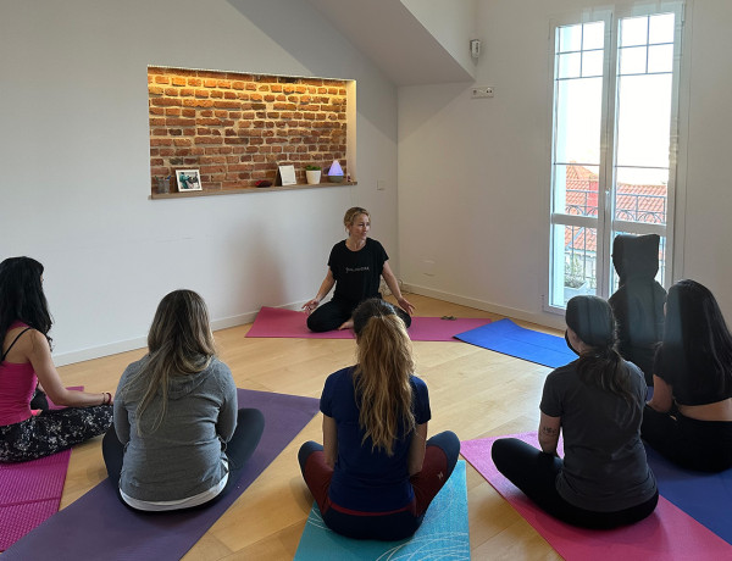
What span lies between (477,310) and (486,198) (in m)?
0.96

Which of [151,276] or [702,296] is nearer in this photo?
[702,296]

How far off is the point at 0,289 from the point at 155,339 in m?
0.92

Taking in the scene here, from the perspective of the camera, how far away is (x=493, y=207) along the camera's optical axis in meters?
6.35

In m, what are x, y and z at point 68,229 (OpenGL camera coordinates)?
(-1.95, 0.33, -5.07)

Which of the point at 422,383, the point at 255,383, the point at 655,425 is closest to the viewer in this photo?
the point at 422,383

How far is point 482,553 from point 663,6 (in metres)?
3.79

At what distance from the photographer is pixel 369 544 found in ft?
9.35

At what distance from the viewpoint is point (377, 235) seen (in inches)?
278

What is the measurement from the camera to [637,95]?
5191 millimetres

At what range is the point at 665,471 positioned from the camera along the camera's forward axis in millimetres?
3379

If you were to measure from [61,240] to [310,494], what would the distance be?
8.99 ft

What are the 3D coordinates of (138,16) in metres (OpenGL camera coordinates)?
(-1.53, 1.78, -5.20)

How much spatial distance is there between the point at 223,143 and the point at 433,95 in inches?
74.2

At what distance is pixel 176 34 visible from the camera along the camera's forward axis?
541cm

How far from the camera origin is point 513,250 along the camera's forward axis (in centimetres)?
626

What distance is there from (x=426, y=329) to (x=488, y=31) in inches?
95.9

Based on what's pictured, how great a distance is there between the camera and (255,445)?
346 centimetres

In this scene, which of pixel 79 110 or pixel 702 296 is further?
pixel 79 110

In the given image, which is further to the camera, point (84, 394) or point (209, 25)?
point (209, 25)

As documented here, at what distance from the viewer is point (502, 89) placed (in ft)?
20.0

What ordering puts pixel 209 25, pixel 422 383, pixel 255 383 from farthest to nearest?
pixel 209 25 → pixel 255 383 → pixel 422 383

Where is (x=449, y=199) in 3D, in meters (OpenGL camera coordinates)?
(0.73, 0.71, -6.73)
